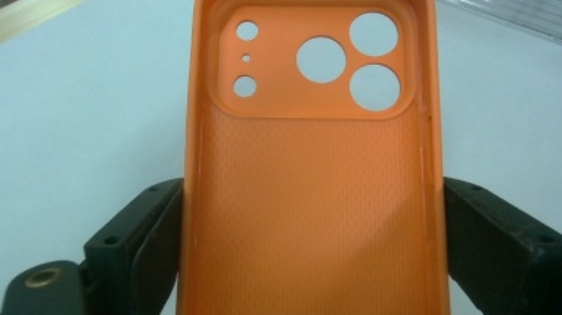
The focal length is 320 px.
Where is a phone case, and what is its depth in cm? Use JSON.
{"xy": [314, 273], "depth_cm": 8.8}
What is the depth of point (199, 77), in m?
0.09
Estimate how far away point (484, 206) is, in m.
0.07
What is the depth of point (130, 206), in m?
0.08
